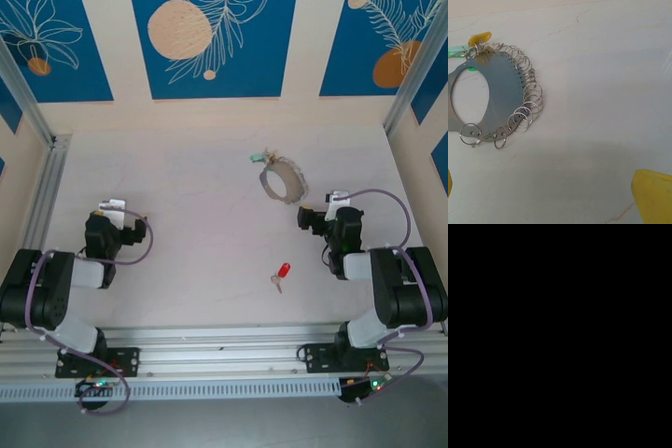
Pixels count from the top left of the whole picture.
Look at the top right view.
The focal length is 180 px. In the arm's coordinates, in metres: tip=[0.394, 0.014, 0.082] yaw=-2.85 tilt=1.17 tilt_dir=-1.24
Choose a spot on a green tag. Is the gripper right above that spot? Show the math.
Green tag: at (455, 51)
Spot straight below the gripper: (549, 209)
Gap right in the image ~ -0.152 m
Gap up in the image ~ 0.245 m
Image right, in the arm's axes = (cos(yaw), sin(yaw)) = (cos(-2.85), sin(-2.85)) = (-0.958, -0.287)
Image up, in the arm's axes = (-sin(yaw), cos(yaw)) = (0.287, -0.958)
Move = gap right * image right + gap up * image up = -0.152 * (-0.958, -0.287) + 0.245 * (0.287, -0.958) = (0.216, -0.191) m
New position = tip + move = (0.394, 0.014) + (0.216, -0.191) = (0.610, -0.177) m
Distance to move = sqrt(0.216**2 + (-0.191)**2) = 0.288 m
Lined up (within 0.02 m)? 0.288 >= 0.02, so no
